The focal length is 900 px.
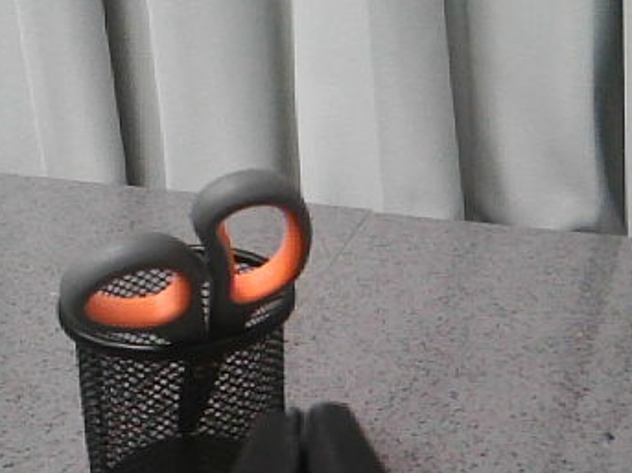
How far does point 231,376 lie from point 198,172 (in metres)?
0.427

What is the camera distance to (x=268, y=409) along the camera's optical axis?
0.340 metres

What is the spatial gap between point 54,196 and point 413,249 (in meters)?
0.301

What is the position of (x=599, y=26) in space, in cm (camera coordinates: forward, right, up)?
(62.0, 19.4, 14.3)

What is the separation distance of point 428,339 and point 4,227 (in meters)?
0.340

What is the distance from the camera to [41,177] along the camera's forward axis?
77.0cm

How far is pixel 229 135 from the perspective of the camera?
27.93 inches

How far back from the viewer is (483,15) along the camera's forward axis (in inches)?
25.55

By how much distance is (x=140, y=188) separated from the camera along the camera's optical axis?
0.742 metres

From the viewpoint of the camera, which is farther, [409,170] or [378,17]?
[409,170]

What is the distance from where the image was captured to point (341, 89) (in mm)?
659

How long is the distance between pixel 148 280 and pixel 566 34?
381mm

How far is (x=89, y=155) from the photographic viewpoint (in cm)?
75.1

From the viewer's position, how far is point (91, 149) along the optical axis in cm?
74.8

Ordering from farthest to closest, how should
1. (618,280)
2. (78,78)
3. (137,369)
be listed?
(78,78)
(618,280)
(137,369)

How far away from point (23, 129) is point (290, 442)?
0.739 metres

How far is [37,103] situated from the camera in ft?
2.422

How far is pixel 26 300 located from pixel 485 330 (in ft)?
0.907

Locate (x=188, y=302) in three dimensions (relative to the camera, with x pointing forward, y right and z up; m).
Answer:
(0.285, -0.040, -0.021)

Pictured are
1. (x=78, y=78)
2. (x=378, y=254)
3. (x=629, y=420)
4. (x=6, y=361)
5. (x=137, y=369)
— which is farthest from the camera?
(x=78, y=78)

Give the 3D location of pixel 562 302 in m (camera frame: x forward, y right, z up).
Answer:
(0.543, 0.148, -0.040)

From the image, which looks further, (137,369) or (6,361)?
(6,361)

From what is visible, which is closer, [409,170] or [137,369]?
[137,369]
